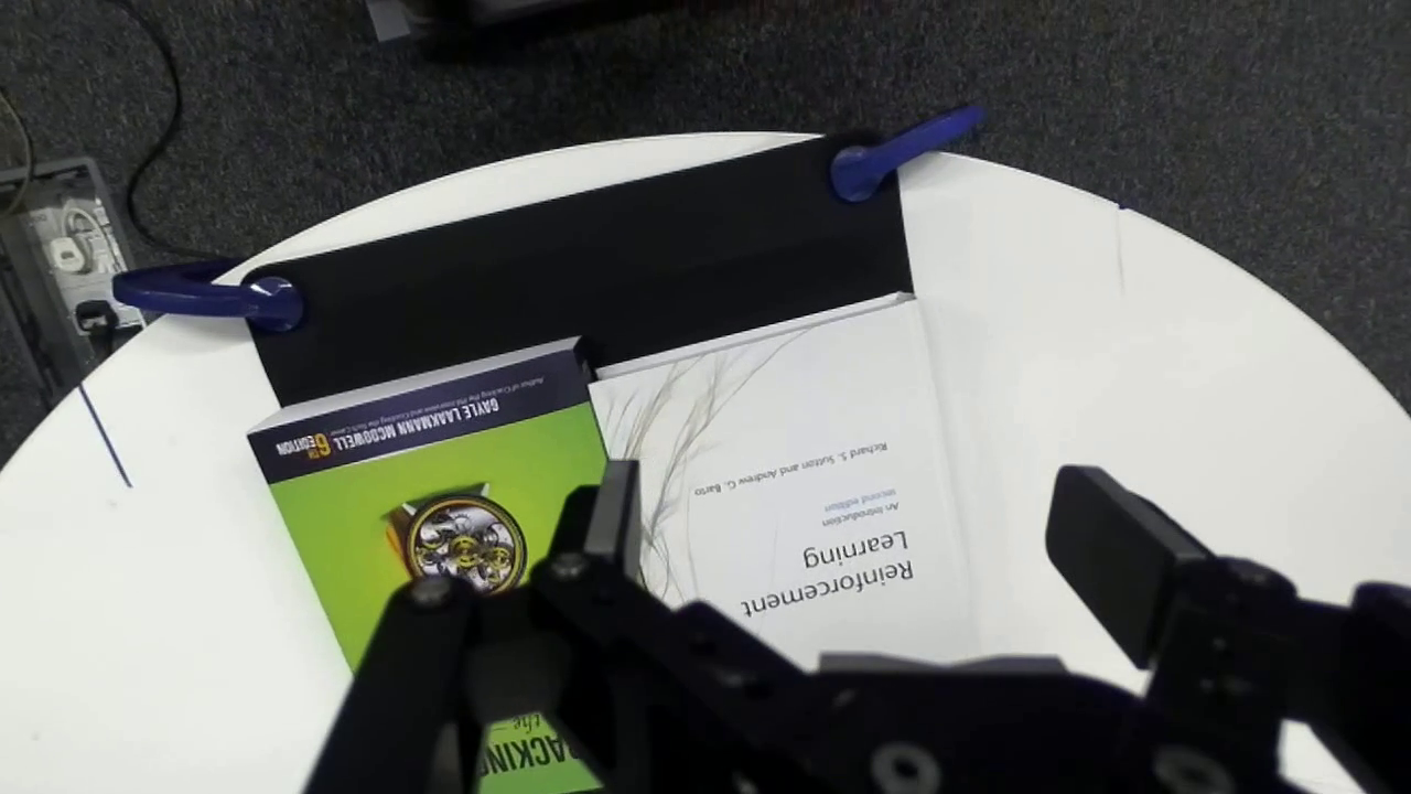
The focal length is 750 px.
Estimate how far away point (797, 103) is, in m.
1.108
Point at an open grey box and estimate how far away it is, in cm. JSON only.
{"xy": [106, 216], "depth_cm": 110.8}
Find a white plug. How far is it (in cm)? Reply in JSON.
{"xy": [68, 256], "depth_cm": 114.7}
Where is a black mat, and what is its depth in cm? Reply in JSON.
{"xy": [573, 276], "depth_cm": 42.5}
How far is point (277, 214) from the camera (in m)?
1.116
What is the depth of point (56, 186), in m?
1.096
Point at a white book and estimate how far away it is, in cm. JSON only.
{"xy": [794, 463], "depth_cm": 41.6}
